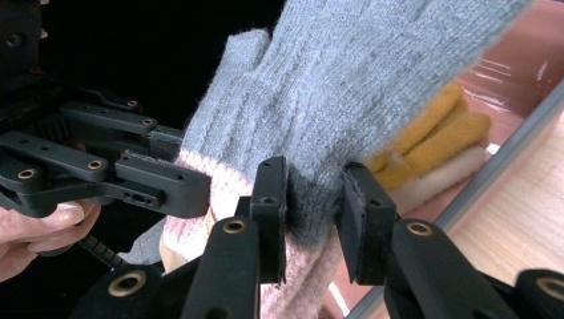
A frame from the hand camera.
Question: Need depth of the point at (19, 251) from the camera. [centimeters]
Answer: Approximately 17.2 centimeters.

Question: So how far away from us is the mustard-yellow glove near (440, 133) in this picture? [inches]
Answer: Close to 8.1 inches.

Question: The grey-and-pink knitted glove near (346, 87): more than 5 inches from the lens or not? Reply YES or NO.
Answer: NO

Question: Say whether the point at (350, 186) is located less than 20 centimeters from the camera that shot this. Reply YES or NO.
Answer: YES

